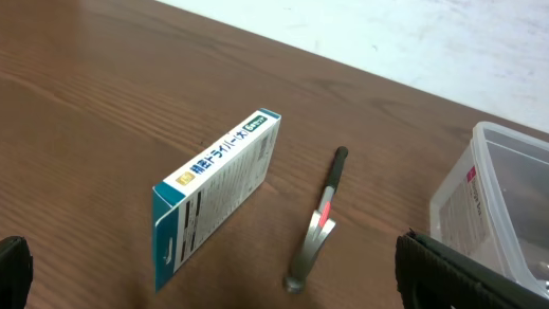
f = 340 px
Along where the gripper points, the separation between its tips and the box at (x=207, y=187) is twelve centimetres.
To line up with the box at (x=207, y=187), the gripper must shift left.
